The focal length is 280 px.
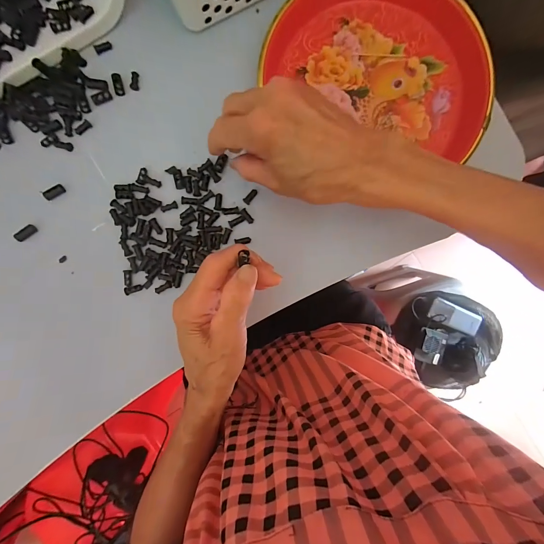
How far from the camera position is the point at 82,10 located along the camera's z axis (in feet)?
0.859

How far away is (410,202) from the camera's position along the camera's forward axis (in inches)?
7.42

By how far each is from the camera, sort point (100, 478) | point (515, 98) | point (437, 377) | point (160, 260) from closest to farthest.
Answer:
point (160, 260) → point (515, 98) → point (100, 478) → point (437, 377)

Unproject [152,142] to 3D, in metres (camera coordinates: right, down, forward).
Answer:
(-0.119, -0.129, 0.281)

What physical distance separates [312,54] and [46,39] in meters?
0.252

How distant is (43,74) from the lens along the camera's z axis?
27.1cm

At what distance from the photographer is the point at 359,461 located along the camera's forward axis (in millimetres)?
204

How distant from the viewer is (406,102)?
11.45 inches

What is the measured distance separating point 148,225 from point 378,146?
21.7cm

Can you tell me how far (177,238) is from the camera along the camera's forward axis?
28.2cm

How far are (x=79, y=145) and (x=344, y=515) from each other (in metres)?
0.367

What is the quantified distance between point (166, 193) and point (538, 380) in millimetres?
1355

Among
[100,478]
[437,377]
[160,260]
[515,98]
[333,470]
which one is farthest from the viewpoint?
[437,377]

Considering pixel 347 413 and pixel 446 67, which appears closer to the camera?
pixel 347 413

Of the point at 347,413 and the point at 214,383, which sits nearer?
the point at 214,383

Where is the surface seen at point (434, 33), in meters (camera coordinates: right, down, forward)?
(0.166, -0.244, 0.289)

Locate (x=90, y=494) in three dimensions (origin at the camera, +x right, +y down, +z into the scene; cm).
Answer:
(-31.3, 38.5, 48.9)

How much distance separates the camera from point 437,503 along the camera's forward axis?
15.5 centimetres

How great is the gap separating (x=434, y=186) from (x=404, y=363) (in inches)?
11.84

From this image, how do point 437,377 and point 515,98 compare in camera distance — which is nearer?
point 515,98

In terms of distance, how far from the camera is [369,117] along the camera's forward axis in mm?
290

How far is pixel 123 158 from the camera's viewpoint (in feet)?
0.916

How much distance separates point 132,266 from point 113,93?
0.172 meters
